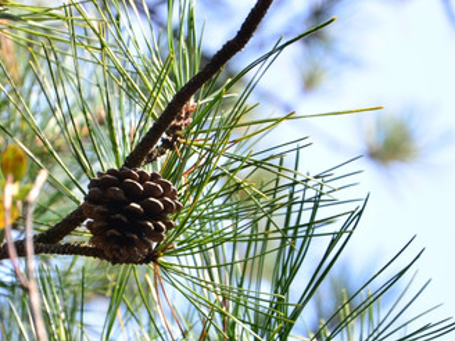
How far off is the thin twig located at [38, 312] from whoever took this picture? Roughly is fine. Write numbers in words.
fifty-four centimetres
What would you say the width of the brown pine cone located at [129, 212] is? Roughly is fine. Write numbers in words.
five centimetres
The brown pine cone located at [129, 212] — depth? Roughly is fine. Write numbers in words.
seventy-four centimetres
